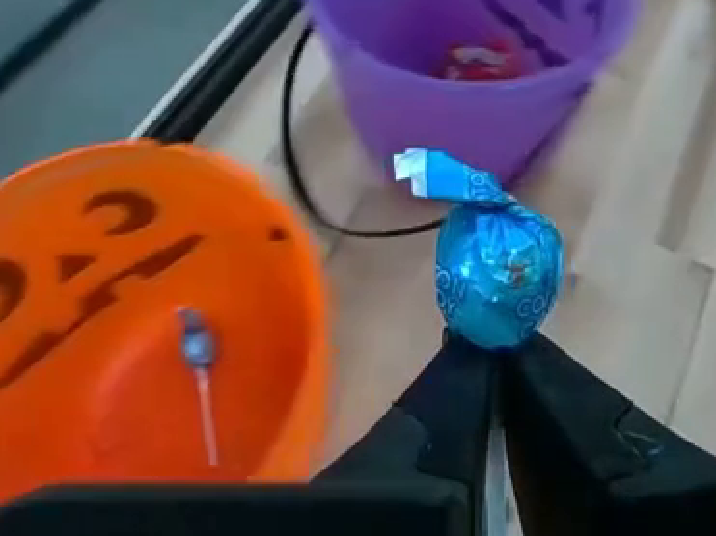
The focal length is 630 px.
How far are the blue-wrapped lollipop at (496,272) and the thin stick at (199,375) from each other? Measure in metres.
0.302 metres.

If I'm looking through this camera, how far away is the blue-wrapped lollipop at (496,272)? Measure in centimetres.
9.5 centimetres.

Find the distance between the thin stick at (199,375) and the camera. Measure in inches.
14.6 inches.

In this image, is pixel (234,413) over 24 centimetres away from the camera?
Yes.

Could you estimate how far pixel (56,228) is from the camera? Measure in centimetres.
31.3 centimetres.

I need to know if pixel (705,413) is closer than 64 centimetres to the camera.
Yes.

